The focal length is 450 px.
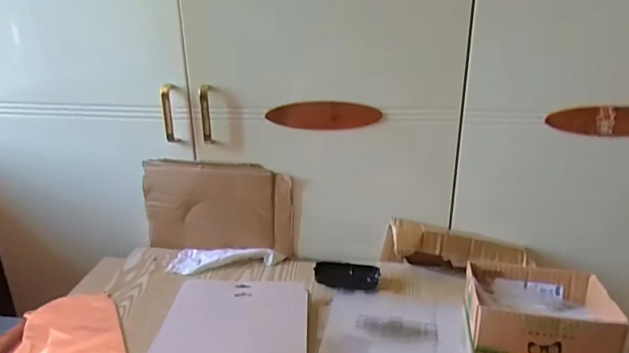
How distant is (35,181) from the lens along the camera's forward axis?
43.09 inches

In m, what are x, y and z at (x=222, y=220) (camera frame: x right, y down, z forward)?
(-0.174, 0.084, 0.847)

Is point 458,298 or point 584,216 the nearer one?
point 458,298

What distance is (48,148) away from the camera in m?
1.123

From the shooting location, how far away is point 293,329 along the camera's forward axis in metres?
0.606

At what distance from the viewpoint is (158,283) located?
0.766 metres

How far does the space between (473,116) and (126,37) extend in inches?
45.61

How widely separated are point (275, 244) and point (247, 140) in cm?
20.9

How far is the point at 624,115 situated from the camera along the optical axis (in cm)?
72.5

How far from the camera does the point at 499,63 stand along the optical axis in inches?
29.34

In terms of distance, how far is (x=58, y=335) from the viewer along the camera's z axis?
25.54 inches

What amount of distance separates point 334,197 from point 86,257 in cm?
78.8

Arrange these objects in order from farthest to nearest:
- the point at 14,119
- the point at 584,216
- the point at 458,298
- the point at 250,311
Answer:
the point at 14,119
the point at 584,216
the point at 458,298
the point at 250,311

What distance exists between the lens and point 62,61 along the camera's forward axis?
4.088ft

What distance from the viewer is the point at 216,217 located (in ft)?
2.766

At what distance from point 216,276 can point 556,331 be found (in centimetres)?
53.8

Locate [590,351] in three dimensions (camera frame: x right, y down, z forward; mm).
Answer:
(358, 228, 583)

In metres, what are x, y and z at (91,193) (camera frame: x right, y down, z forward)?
(-0.607, 0.047, 1.223)

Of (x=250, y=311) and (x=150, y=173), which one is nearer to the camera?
(x=250, y=311)

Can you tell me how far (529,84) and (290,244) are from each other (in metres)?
0.508

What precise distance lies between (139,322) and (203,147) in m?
0.312

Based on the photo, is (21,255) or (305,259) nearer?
(305,259)

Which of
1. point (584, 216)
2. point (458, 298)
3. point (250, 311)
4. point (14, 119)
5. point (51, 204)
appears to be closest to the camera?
point (250, 311)
